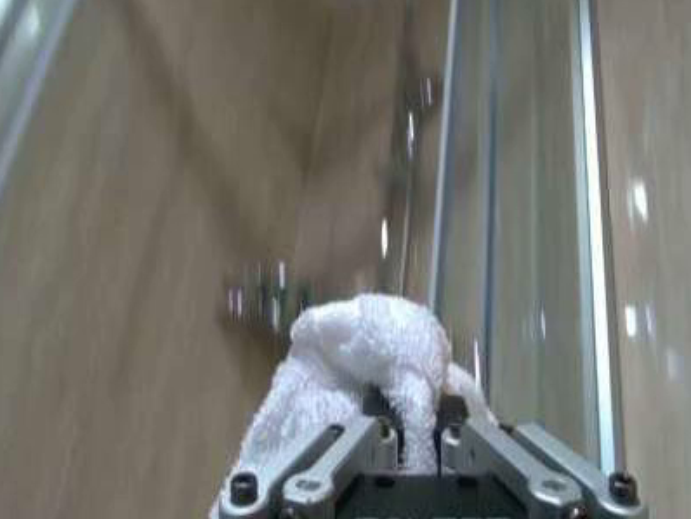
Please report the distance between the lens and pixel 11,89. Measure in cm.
It's about 68.9 centimetres away.
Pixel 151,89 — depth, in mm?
That's 1285 millimetres.
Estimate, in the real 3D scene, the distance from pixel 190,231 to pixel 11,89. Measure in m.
Looks like 0.638 metres.
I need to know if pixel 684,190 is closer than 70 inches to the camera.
Yes
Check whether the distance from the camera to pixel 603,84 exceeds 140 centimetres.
No
